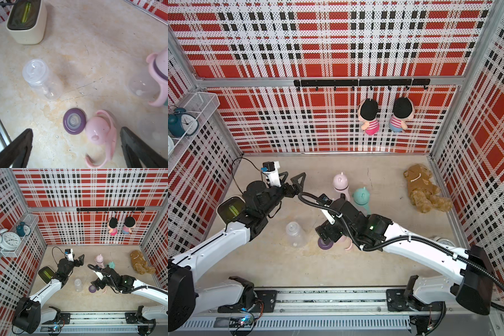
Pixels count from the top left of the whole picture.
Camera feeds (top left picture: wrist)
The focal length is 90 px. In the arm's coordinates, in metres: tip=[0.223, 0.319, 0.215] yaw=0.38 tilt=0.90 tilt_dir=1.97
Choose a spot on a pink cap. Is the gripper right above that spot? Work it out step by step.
Pink cap: pixel (98, 131)
Where the gripper would land: (77, 132)
Gap right in the picture ≈ 0.053 m
Gap up in the picture ≈ 0.004 m
Picture right, in the arm's axes = (cos(yaw), sin(yaw)) = (cos(0.38), sin(0.38)) = (0.929, 0.371)
Picture up, in the arm's axes = (-sin(yaw), cos(yaw)) = (-0.371, 0.929)
Move = gap right × picture right + gap up × picture up = 0.053 × (0.929, 0.371) + 0.004 × (-0.371, 0.929) = (0.048, 0.023) m
Target = tip + move = (0.223, 0.319) + (0.048, 0.023) = (0.271, 0.342) m
Length of the move = √(0.048² + 0.023²) = 0.053 m
Lined up (within 0.02 m)? 0.053 ≥ 0.02, so no
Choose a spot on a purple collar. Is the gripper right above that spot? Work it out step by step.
Purple collar: pixel (74, 121)
Where the gripper would land: (77, 132)
Gap right in the picture ≈ -0.009 m
Gap up in the picture ≈ 0.027 m
Picture right, in the arm's axes = (cos(yaw), sin(yaw)) = (cos(0.38), sin(0.38)) = (0.929, 0.371)
Picture up, in the arm's axes = (-sin(yaw), cos(yaw)) = (-0.371, 0.929)
Move = gap right × picture right + gap up × picture up = -0.009 × (0.929, 0.371) + 0.027 × (-0.371, 0.929) = (-0.018, 0.022) m
Target = tip + move = (0.223, 0.319) + (-0.018, 0.022) = (0.205, 0.341) m
Length of the move = √((-0.018)² + 0.022²) = 0.028 m
Lined up (within 0.02 m)? 0.028 ≥ 0.02, so no
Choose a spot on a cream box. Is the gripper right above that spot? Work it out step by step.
Cream box: pixel (27, 36)
Where the gripper would land: (77, 132)
Gap right in the picture ≈ -0.185 m
Gap up in the picture ≈ 0.299 m
Picture right, in the arm's axes = (cos(yaw), sin(yaw)) = (cos(0.38), sin(0.38)) = (0.929, 0.371)
Picture up, in the arm's axes = (-sin(yaw), cos(yaw)) = (-0.371, 0.929)
Move = gap right × picture right + gap up × picture up = -0.185 × (0.929, 0.371) + 0.299 × (-0.371, 0.929) = (-0.283, 0.209) m
Target = tip + move = (0.223, 0.319) + (-0.283, 0.209) = (-0.060, 0.528) m
Length of the move = √((-0.283)² + 0.209²) = 0.352 m
Lined up (within 0.02 m)? 0.352 ≥ 0.02, so no
